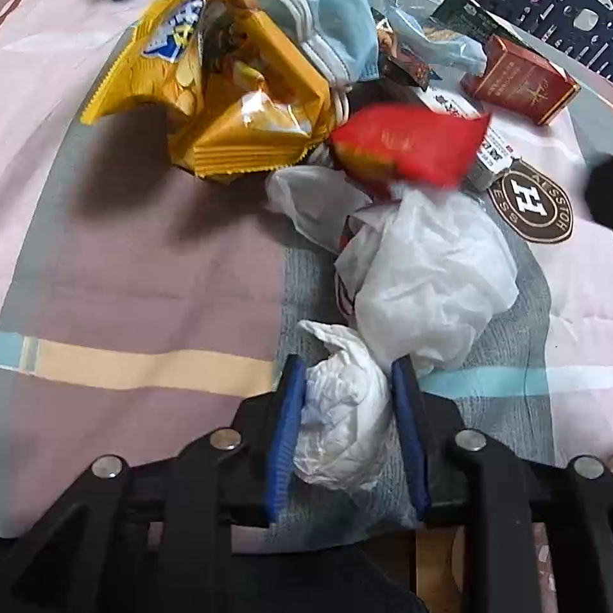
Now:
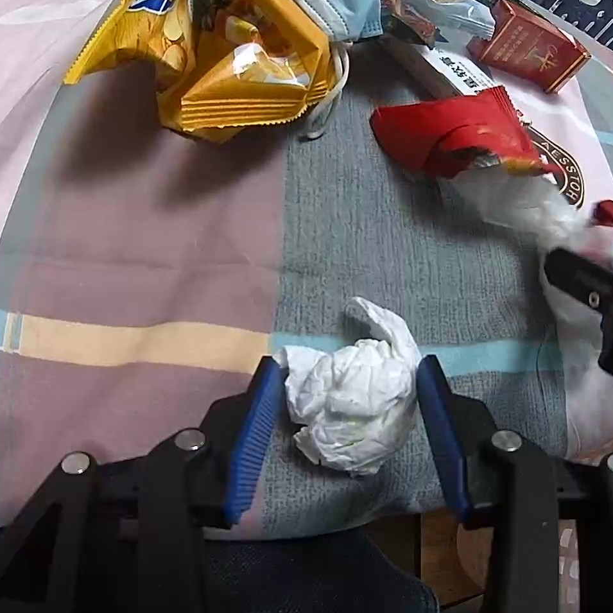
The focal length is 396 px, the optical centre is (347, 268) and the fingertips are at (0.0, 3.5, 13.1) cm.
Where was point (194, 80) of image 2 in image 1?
[205, 125]
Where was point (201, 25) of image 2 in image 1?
[210, 67]
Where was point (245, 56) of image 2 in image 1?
[252, 104]
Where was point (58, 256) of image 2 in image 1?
[73, 285]
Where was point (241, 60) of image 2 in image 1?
[248, 108]
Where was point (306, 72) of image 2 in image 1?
[308, 120]
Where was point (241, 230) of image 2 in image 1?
[246, 266]
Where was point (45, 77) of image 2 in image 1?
[57, 109]
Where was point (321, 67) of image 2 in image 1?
[322, 113]
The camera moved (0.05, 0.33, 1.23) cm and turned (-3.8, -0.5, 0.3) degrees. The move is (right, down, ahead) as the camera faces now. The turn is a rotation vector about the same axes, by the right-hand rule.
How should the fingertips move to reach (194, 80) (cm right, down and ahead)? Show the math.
In image 1: (205, 125)
Lens distortion: too large to triangulate
Depth by eye ≈ 13.1 cm
Right of the camera ≈ -5.8 cm
Down from the camera ≈ -7.2 cm
Offset = (right, down, depth) - fingertips = (-5.8, -7.2, 13.1) - (0.0, 3.5, 13.1) = (-5.8, -10.7, 0.0) cm
Between the fingers? no
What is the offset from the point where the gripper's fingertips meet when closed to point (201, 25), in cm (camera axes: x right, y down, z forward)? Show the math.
In image 1: (210, 67)
Lens distortion: too large to triangulate
Depth by eye ≈ 13.7 cm
Right of the camera ≈ -6.2 cm
Down from the camera ≈ -10.4 cm
Offset = (right, down, depth) - fingertips = (-6.2, -10.4, 13.7) - (0.0, 3.5, 13.1) = (-6.2, -13.9, 0.6) cm
Between the fingers? no
